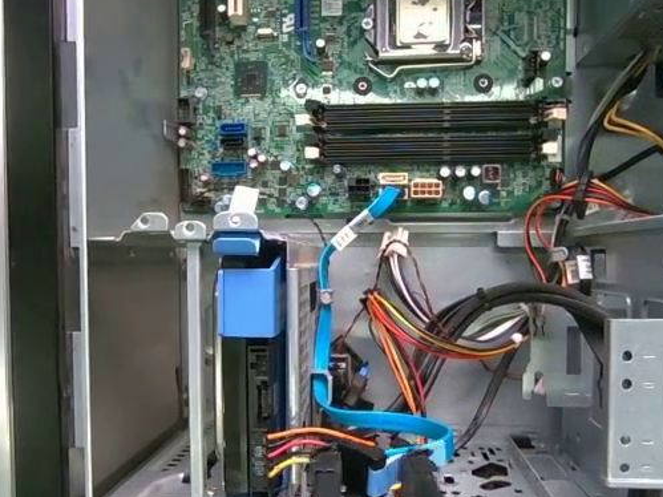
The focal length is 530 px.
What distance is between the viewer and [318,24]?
0.347 meters

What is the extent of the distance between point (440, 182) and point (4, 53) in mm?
231

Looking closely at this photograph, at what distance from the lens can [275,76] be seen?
1.145 ft

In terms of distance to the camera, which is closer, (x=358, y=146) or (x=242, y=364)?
(x=242, y=364)

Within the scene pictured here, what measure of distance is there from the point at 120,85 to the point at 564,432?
0.331 metres

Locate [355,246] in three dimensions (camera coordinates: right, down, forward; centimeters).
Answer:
(1.6, -0.1, 35.1)

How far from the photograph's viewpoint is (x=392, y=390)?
35.0 centimetres

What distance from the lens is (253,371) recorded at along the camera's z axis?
8.13 inches

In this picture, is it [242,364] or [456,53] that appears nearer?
[242,364]

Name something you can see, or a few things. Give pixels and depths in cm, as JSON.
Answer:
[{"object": "disk", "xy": [249, 375], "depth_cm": 20.7}]

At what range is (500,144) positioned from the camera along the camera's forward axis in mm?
329

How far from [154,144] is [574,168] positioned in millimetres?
261

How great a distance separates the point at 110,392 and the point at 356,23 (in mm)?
265

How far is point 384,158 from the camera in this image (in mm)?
335

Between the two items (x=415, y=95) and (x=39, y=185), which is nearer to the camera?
(x=39, y=185)

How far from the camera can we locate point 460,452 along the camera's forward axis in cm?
32.8

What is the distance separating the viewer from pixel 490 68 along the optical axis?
0.336 m

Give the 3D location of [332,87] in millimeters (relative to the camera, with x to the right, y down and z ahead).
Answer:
(1, -104, 345)
